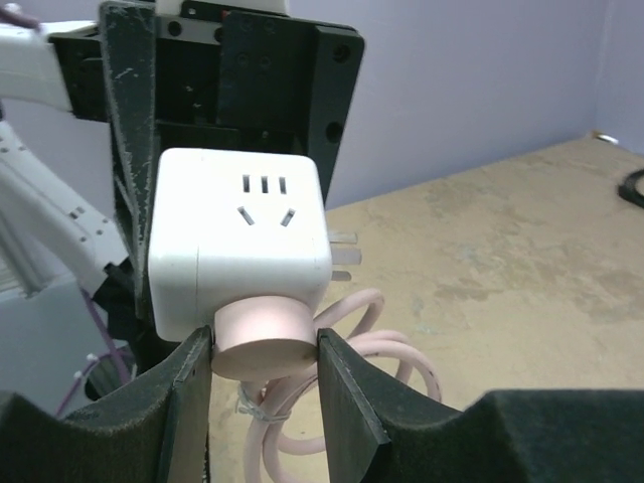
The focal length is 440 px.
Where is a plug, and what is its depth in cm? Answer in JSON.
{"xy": [237, 249], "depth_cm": 13.3}
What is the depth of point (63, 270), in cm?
76.9
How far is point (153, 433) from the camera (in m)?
0.066
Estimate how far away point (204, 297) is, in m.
0.134
